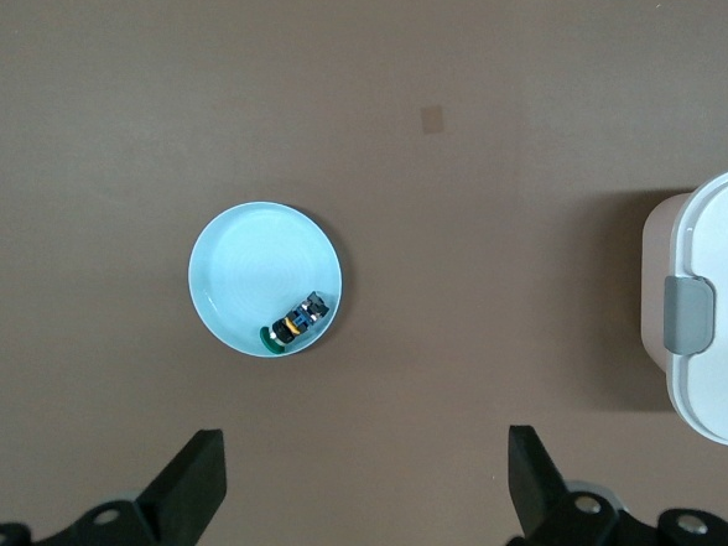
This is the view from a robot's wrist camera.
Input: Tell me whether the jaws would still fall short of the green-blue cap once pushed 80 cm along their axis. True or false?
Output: False.
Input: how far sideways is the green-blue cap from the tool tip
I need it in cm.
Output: 11.0 cm to the left.
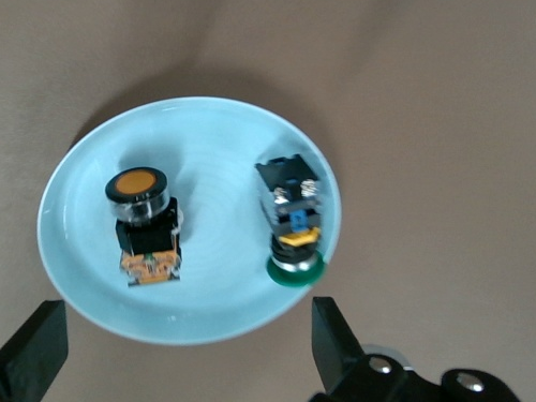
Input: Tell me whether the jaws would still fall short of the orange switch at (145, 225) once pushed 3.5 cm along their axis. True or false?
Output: True.
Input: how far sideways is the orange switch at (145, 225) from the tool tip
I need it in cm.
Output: 3.0 cm to the left.
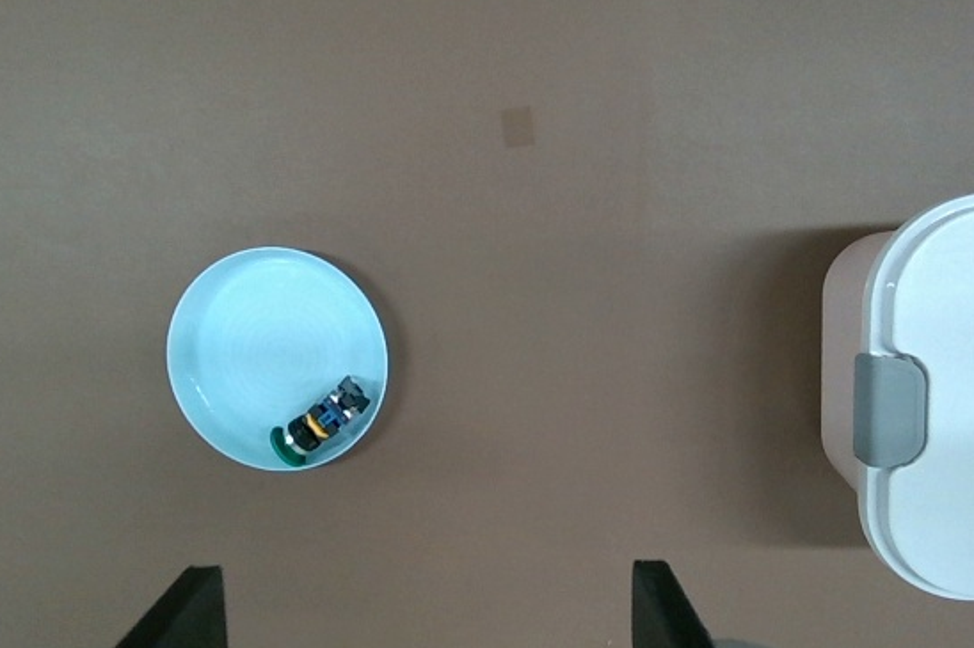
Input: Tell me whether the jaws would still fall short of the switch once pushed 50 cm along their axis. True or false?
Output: False.
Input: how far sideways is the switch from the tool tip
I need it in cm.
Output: 11.5 cm to the left.
